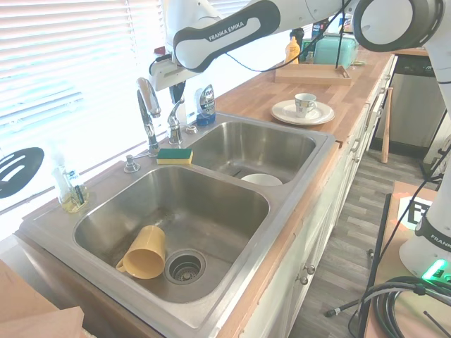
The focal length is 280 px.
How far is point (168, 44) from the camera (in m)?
0.737
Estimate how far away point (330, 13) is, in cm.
53.2
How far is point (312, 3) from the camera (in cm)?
51.4
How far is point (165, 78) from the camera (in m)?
0.782
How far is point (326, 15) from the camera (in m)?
0.535
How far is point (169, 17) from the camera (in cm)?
68.4
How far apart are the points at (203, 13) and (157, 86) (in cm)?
22.8
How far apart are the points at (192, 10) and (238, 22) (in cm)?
17.1
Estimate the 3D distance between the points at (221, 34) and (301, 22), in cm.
16.1
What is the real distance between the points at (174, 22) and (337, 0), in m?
0.377
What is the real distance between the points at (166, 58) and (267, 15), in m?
0.325
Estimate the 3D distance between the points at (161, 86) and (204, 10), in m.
0.235
